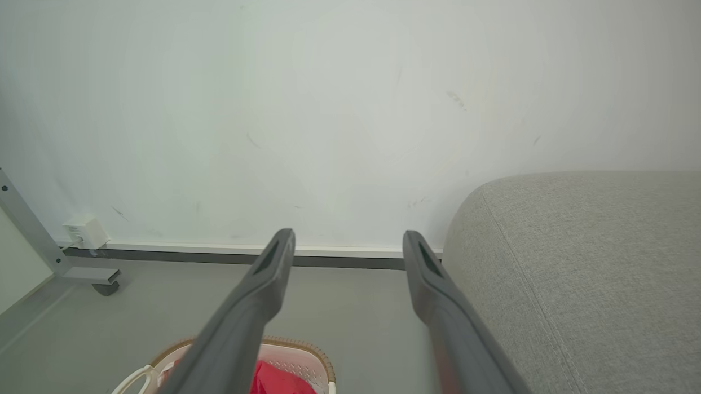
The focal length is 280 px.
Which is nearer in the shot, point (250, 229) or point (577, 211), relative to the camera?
point (577, 211)

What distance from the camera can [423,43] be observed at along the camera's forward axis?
48.9 cm

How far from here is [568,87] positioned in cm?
48.6

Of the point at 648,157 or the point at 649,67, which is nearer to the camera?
the point at 649,67

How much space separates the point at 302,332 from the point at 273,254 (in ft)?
1.901

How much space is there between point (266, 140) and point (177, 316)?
0.493m

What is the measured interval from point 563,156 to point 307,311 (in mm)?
647

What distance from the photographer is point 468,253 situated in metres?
0.374

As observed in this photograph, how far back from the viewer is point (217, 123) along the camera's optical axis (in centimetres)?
61.3

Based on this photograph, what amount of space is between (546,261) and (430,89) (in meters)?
0.368

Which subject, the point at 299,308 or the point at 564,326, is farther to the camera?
the point at 299,308

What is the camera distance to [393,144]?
58.2 cm

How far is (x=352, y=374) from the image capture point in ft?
1.650

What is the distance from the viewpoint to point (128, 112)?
62.9cm

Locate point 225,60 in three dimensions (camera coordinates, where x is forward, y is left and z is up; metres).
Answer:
(0.547, 0.242, 0.264)

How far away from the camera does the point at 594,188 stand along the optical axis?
347mm

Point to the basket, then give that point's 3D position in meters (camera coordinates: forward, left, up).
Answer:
(300, 351), at (0.411, 0.079, -0.241)

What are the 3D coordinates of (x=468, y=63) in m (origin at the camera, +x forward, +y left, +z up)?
(0.494, -0.205, 0.232)
